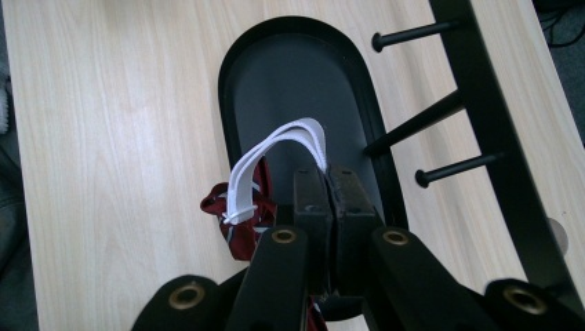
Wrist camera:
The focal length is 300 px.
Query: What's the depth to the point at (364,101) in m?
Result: 0.324 m.
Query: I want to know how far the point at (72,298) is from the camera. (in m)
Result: 0.273 m.
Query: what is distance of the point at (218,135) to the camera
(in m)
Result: 0.313 m.
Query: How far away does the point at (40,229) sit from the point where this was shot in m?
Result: 0.280 m.
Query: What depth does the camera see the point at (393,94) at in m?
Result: 0.340 m.
